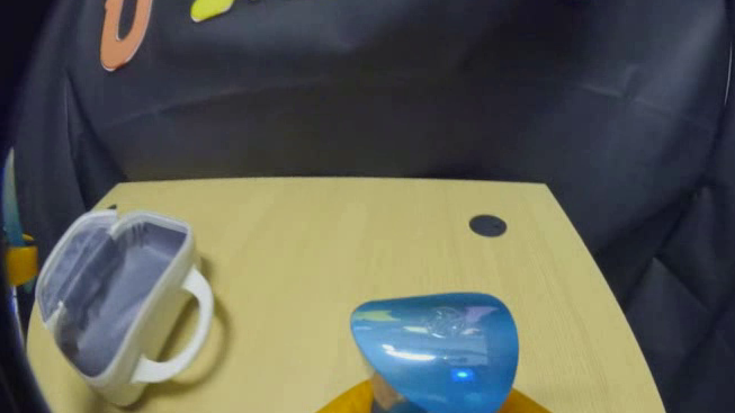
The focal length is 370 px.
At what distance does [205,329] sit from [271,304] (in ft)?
0.319

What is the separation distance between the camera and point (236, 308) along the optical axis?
0.406 m

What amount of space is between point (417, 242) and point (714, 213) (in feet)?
2.235

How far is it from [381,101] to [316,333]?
423 mm

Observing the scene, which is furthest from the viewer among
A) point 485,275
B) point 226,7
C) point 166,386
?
point 226,7

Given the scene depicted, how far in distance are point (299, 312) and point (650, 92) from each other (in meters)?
0.700

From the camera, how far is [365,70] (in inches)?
22.41

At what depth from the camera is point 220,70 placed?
0.607m

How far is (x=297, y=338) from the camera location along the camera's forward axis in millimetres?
362

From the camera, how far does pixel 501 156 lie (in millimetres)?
618

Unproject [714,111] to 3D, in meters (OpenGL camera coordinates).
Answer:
(0.683, 0.255, -0.483)

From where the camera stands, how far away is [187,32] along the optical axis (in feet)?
1.869

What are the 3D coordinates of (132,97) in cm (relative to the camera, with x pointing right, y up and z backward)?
(-50.3, 27.3, -63.4)

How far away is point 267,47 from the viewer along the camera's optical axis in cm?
57.0

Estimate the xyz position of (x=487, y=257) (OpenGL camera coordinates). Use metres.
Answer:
(0.154, -0.071, -0.451)

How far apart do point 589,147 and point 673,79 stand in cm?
24.4

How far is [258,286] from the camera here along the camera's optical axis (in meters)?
0.437

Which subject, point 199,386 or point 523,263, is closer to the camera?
point 199,386

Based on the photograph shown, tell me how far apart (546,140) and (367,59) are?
1.120ft

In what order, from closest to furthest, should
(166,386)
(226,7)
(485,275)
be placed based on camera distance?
(166,386), (485,275), (226,7)

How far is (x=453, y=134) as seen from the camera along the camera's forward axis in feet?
2.000

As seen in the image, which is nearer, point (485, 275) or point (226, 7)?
point (485, 275)

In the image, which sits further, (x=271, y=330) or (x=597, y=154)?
(x=597, y=154)
